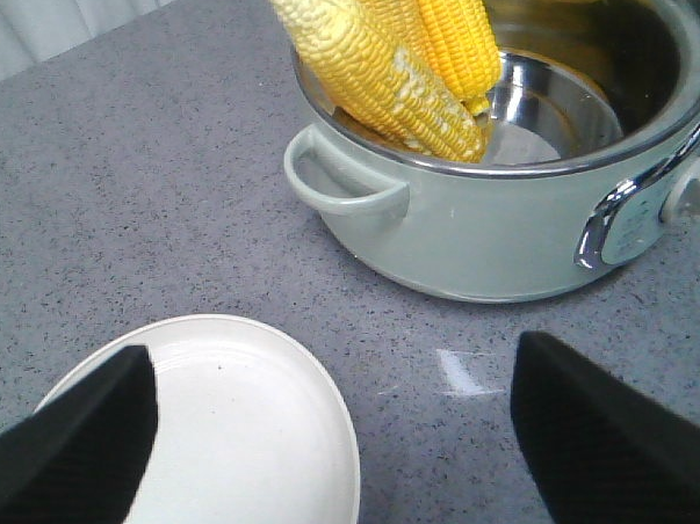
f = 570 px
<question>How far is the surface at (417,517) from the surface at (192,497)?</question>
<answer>Around 12 cm</answer>
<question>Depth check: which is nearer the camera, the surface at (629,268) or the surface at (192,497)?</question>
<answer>The surface at (192,497)</answer>
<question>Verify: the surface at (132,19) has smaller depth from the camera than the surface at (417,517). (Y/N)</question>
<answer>N</answer>
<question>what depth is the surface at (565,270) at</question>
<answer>Around 32 cm</answer>
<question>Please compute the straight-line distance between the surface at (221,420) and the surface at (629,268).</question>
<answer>Around 28 cm</answer>
